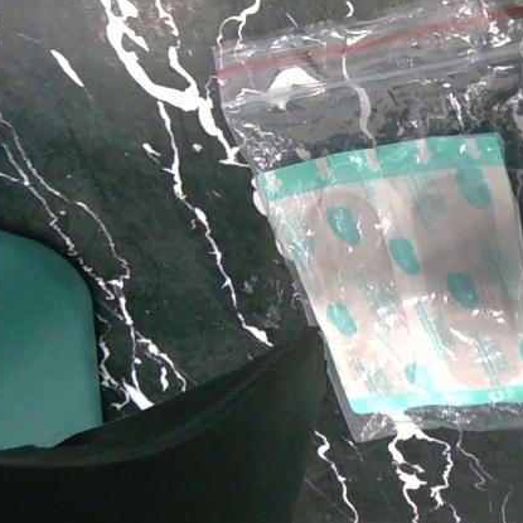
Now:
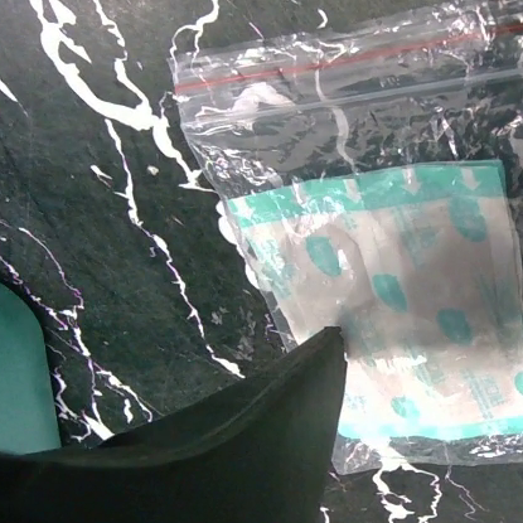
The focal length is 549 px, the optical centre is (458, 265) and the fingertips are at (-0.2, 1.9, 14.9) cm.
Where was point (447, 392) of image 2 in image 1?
[456, 358]
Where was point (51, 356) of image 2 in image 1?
[97, 324]
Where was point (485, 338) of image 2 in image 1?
[491, 304]
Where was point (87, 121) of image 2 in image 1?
[142, 103]
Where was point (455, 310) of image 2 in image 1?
[463, 275]
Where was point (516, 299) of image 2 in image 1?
[519, 266]
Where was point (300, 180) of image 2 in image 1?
[325, 153]
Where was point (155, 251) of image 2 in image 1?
[195, 223]
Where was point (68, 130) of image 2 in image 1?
[125, 112]
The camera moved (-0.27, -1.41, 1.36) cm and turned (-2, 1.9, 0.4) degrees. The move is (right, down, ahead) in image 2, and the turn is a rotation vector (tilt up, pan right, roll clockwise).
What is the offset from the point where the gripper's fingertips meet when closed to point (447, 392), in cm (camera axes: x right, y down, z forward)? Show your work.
Match in image 1: (456, 358)
Lens distortion: small
With the camera's turn undone = (456, 358) rotated by (2, -1.9, -0.4) degrees = (438, 339)
Parallax in y = 339 - 392 = -53 px
Pixels from centre = 339 - 265 = 74 px
Depth = (focal length · move down - pixels from centre · move ahead) / parallax = (549 · (-1.41) - 74 · 1.36) / (-53) = (-774.09 - 100.64) / (-53) = -874.73 / (-53) = 16.5 cm
Right of the camera = (x - centre x) · depth / focal length = (447 - 458) · 16.5 / 549 = -0.3 cm
Down from the camera = (y - centre y) · depth / focal length = (392 - 265) · 16.5 / 549 = 3.8 cm
From the fingertips = (right, down, depth) - fingertips = (-0.3, 3.8, 16.5) - (-0.2, 1.9, 14.9) = (-0.1, 1.9, 1.6) cm
If I closed now, would that point be between the fingertips? no
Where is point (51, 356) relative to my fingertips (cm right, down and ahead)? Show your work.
Match in image 1: (97, 324)
Lens distortion: small
With the camera's turn undone = (97, 324) rotated by (2, -1.9, -0.4) degrees = (72, 308)
Parallax in y = 308 - 356 = -48 px
Pixels from centre = 308 - 265 = 43 px
Depth = (focal length · move down - pixels from centre · move ahead) / parallax = (549 · (-1.41) - 43 · 1.36) / (-48) = (-774.09 - 58.48) / (-48) = -832.57 / (-48) = 17.3 cm
Right of the camera ≈ -13.0 cm
Down from the camera ≈ 2.9 cm
From the fingertips = (right, down, depth) - fingertips = (-13.0, 2.9, 17.3) - (-0.2, 1.9, 14.9) = (-12.8, 1.0, 2.4) cm
If I closed now, would that point be between the fingertips? no
